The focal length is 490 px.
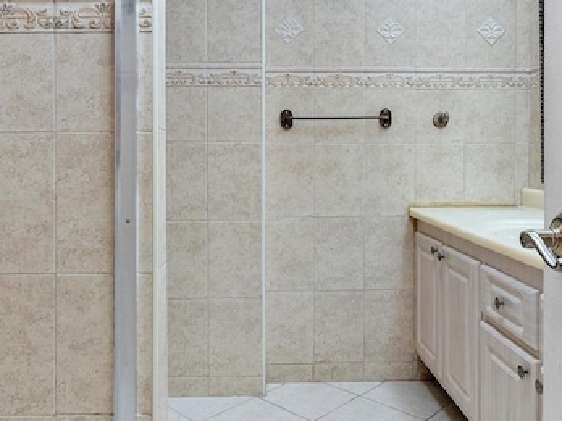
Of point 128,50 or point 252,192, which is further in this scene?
point 252,192

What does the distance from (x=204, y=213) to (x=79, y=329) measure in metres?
1.21

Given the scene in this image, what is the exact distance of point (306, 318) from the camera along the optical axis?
2.43 meters

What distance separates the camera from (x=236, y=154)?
7.28 feet

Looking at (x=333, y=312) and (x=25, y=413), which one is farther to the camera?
(x=333, y=312)

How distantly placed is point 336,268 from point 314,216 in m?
0.27

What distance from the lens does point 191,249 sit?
7.41 feet

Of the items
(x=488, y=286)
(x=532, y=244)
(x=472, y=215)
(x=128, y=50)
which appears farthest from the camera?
(x=472, y=215)

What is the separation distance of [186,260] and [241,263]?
25cm

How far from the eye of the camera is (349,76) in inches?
90.3

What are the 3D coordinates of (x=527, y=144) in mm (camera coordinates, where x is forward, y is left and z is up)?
(2351, -1175, 326)

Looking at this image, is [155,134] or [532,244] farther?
[155,134]

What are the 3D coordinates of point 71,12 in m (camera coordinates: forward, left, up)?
(0.96, 0.44, 0.41)

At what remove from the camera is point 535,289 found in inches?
53.3

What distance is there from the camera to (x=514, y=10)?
7.45 feet

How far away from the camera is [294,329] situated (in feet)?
7.98

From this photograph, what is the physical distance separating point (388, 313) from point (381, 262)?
0.25 metres

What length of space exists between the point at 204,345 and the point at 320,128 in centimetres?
114

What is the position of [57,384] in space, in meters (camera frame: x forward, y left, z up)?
(1.06, 0.47, -0.36)

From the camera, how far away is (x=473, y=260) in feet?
5.77

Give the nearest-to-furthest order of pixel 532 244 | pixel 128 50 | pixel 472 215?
pixel 532 244, pixel 128 50, pixel 472 215

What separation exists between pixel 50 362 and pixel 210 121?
1.36 metres

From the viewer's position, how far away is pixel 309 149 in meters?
2.33
